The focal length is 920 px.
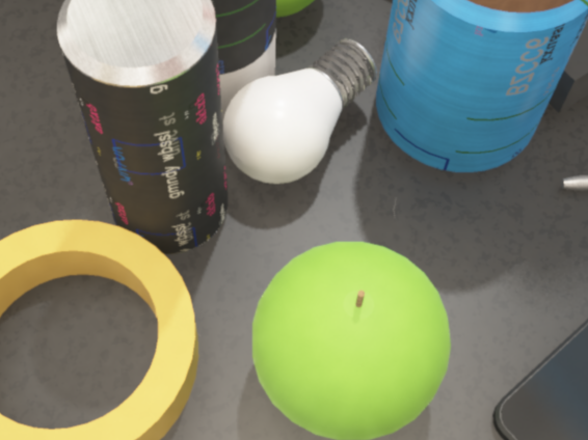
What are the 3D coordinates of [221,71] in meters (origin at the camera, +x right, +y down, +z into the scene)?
(-0.032, -0.067, 0.410)

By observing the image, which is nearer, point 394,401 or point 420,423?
point 394,401

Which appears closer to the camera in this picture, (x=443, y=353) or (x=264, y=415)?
(x=443, y=353)

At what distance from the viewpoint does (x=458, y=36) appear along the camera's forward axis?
0.352 m

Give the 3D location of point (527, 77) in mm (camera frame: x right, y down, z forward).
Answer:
(94, -58, 369)

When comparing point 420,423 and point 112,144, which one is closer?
point 112,144

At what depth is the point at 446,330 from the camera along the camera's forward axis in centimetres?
34.5

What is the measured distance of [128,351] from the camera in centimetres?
39.2

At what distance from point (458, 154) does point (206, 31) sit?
156mm

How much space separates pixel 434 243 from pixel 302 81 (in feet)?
0.312

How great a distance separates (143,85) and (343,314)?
106mm

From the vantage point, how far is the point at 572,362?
387mm

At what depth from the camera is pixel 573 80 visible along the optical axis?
1.421ft

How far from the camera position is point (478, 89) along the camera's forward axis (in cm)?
37.5

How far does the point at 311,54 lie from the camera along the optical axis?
18.47 inches

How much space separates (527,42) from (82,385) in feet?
0.743

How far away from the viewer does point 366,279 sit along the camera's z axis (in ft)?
1.095

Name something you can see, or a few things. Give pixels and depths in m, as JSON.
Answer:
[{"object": "bulb", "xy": [294, 114], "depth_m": 0.395}, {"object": "can", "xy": [151, 100], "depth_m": 0.306}]
